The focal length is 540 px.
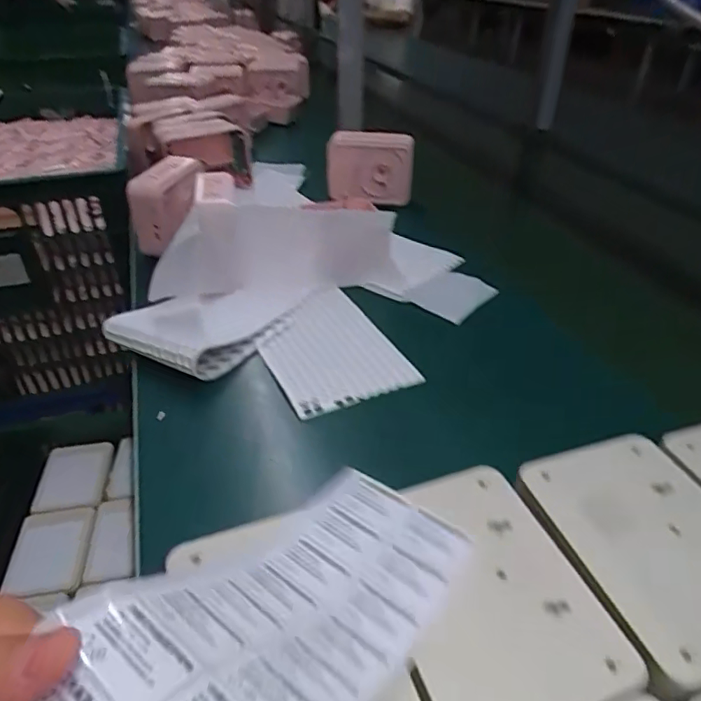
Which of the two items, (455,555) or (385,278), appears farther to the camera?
(385,278)

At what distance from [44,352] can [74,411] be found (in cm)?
11.3

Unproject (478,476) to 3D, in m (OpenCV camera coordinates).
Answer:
(0.083, 0.081, 0.349)

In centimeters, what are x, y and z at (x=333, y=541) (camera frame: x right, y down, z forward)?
(-1.0, 10.8, 30.6)

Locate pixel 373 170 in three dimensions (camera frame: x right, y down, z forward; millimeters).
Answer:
(33, -262, 791)

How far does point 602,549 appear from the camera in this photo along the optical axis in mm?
301

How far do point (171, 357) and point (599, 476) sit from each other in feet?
1.175

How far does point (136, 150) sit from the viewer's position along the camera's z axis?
0.875 meters

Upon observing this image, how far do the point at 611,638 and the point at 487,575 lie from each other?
0.210 ft

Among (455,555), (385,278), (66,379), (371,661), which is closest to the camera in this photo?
(371,661)

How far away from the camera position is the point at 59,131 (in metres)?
1.091

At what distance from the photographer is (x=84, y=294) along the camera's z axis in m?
0.888

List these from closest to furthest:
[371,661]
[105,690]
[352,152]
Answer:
[105,690], [371,661], [352,152]

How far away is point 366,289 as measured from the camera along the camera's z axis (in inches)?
24.68

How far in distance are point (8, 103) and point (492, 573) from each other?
151.4 cm

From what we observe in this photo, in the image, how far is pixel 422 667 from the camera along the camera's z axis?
25.5 centimetres

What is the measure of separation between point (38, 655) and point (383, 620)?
0.156 meters

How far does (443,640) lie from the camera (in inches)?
10.50

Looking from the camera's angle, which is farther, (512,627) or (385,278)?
(385,278)

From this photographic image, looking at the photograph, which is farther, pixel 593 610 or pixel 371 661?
pixel 593 610

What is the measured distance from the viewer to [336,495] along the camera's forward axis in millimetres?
335

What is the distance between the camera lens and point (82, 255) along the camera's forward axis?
2.797ft

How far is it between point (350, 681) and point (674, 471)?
0.249 m
